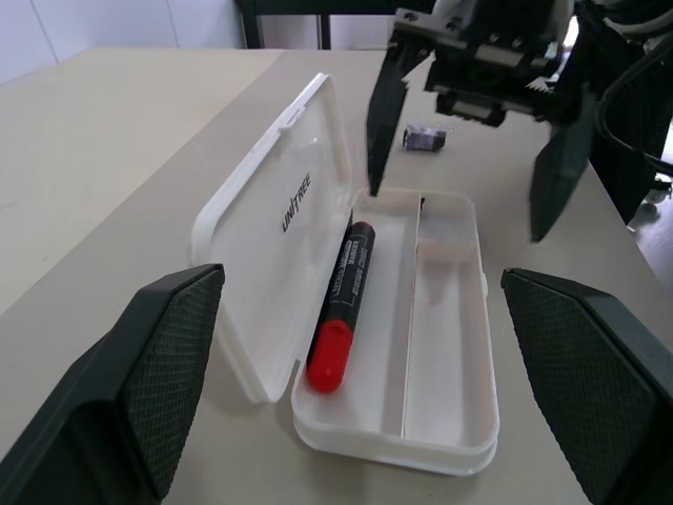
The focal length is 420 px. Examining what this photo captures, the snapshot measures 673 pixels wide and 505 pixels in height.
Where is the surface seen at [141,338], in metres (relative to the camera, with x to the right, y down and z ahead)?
(-0.030, 0.013, 0.065)

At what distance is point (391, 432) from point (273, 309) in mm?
74

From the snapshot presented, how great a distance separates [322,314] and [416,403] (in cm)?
6.2

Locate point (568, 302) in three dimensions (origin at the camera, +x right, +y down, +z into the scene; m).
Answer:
(0.043, 0.009, 0.076)

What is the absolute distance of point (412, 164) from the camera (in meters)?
0.38

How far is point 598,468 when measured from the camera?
66 mm

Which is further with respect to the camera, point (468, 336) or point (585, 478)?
point (468, 336)

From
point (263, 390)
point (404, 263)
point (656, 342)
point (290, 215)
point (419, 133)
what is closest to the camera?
point (656, 342)

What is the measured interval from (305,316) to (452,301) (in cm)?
8.6

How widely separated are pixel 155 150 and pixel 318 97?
253 millimetres

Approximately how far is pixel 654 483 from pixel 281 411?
0.15 metres

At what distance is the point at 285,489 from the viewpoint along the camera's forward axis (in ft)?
0.53

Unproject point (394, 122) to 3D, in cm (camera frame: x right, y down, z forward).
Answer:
(2.7, -5.9, 18.4)

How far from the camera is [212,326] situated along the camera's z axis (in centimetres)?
9.7

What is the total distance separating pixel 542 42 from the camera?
0.18 metres

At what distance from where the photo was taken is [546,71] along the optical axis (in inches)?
7.39

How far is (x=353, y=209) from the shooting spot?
1.018 ft

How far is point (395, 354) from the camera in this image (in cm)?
20.8

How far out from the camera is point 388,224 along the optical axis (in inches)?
11.56

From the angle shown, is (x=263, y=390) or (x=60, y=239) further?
(x=60, y=239)

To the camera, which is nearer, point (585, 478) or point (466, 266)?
point (585, 478)

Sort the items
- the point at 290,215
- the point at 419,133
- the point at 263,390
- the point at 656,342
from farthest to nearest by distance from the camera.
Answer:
the point at 419,133
the point at 290,215
the point at 263,390
the point at 656,342

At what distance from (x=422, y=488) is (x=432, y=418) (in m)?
0.03
